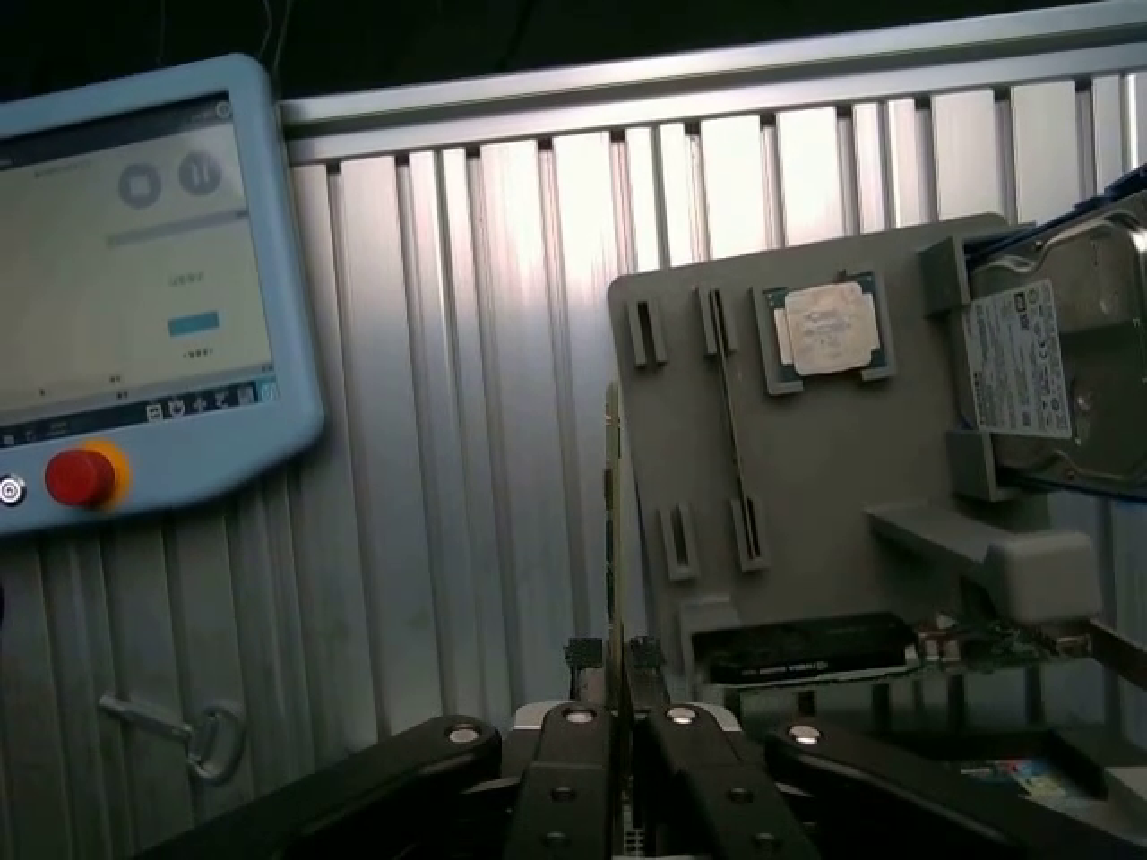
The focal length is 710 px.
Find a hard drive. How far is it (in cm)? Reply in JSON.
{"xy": [1058, 366], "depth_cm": 26.7}
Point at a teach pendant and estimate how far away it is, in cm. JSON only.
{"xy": [124, 305], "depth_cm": 37.4}
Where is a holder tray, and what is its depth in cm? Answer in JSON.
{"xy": [809, 522], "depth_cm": 36.7}
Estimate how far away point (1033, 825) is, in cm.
7.9
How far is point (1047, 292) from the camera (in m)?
0.27
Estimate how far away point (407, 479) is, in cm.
39.3
